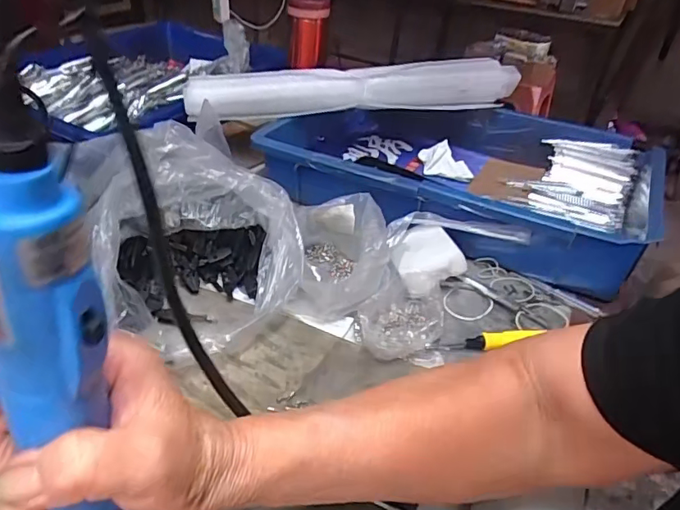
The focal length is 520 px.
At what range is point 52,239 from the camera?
0.142m

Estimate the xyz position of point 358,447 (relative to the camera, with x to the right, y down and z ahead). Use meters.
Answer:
(0.009, 0.092, 0.250)

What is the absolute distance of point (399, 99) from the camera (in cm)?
64.8

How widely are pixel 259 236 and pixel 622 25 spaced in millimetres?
1482

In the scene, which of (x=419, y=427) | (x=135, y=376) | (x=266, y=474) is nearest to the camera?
(x=135, y=376)

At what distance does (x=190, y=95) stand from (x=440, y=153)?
32.1 cm

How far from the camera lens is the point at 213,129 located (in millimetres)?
522

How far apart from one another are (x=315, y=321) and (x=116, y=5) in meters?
2.641

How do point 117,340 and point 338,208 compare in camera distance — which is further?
point 338,208

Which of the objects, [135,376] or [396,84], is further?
[396,84]

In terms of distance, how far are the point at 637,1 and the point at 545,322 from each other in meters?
1.450

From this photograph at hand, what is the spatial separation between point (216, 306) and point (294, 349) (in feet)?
0.289

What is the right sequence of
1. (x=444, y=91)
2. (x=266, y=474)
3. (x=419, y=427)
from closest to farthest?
(x=266, y=474)
(x=419, y=427)
(x=444, y=91)

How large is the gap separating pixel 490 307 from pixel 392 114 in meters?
0.311

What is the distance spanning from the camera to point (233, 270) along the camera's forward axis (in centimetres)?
48.7

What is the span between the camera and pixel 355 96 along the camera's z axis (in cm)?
63.8

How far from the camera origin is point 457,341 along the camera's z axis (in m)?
0.452

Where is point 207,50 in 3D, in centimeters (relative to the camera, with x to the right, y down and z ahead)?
(-22.9, -35.2, 88.6)

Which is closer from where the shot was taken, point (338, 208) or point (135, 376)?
point (135, 376)

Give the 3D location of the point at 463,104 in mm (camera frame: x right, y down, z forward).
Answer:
(159, -195, 678)

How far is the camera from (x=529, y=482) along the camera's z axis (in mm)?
285

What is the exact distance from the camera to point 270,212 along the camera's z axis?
46.5 centimetres

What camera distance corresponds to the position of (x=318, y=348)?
1.422 feet
